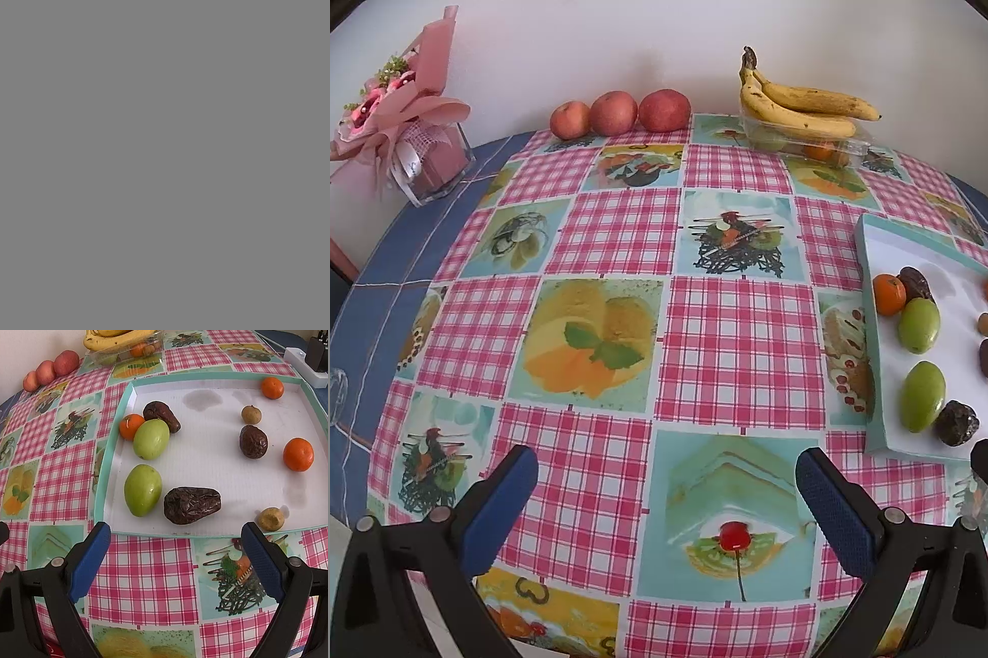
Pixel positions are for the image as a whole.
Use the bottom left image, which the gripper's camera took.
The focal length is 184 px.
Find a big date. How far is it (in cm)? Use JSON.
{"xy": [192, 505], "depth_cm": 16.1}
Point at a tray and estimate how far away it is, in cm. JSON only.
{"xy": [127, 394], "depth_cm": 25.8}
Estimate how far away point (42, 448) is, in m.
0.278
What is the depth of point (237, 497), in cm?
18.6
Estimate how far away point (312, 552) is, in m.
0.145
